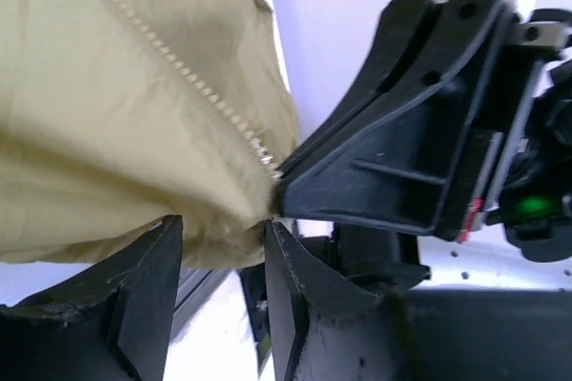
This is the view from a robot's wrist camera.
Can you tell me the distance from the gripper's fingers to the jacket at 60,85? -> 2.8 in.
